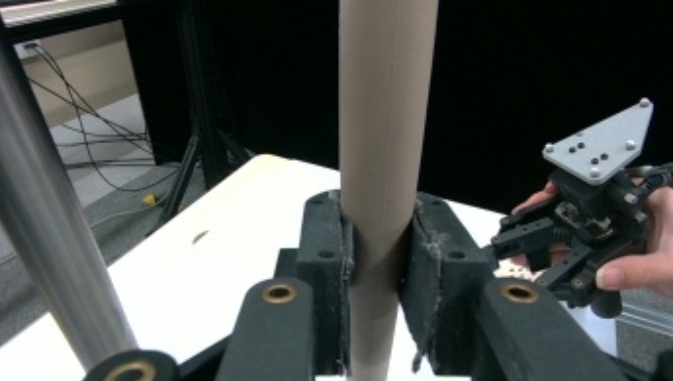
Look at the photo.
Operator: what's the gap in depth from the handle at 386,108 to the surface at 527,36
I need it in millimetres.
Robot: 992mm
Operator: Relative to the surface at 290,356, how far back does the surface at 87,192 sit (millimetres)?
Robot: 1617mm
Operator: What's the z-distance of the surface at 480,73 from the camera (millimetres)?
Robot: 1155mm
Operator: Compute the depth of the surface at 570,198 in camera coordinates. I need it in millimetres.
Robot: 308mm
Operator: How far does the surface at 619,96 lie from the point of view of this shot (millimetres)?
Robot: 1053mm
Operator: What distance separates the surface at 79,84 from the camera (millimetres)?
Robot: 1494mm
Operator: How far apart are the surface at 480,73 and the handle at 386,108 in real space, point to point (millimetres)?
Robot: 1184mm
